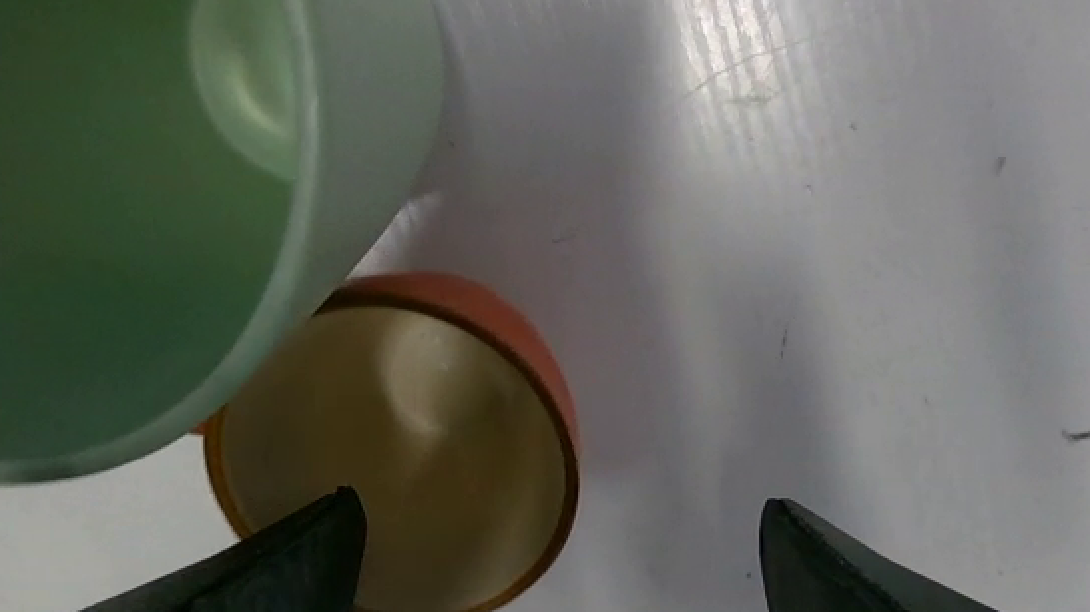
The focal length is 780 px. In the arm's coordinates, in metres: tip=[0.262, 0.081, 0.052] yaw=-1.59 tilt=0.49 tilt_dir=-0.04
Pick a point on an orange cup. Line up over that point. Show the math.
Orange cup: at (417, 393)
Going straight down, the gripper lands at: (558, 512)
Gap right in the image ≈ -0.032 m
Gap up in the image ≈ 0.012 m
Image right, in the arm's axes = (cos(yaw), sin(yaw)) = (cos(-1.59), sin(-1.59)) = (-0.019, -1.000)
Image up, in the arm's axes = (-sin(yaw), cos(yaw)) = (1.000, -0.019)
Move = gap right × image right + gap up × image up = -0.032 × (-0.019, -1.000) + 0.012 × (1.000, -0.019) = (0.013, 0.032) m
New position = tip + move = (0.262, 0.081) + (0.013, 0.032) = (0.275, 0.113) m
Distance to move = √(0.013² + 0.032²) = 0.035 m
Lined up already (within 0.02 m)? 0.035 ≥ 0.02, so no
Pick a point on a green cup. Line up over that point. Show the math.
Green cup: at (196, 116)
Going straight down, the gripper lands at: (558, 512)
Gap right in the image ≈ -0.074 m
Gap up in the image ≈ 0.070 m
Image right, in the arm's axes = (cos(yaw), sin(yaw)) = (cos(-1.59), sin(-1.59)) = (-0.019, -1.000)
Image up, in the arm's axes = (-sin(yaw), cos(yaw)) = (1.000, -0.019)
Move = gap right × image right + gap up × image up = -0.074 × (-0.019, -1.000) + 0.070 × (1.000, -0.019) = (0.071, 0.073) m
New position = tip + move = (0.262, 0.081) + (0.071, 0.073) = (0.333, 0.154) m
Distance to move = √(0.071² + 0.073²) = 0.102 m
Lined up already (within 0.02 m)? 0.102 ≥ 0.02, so no
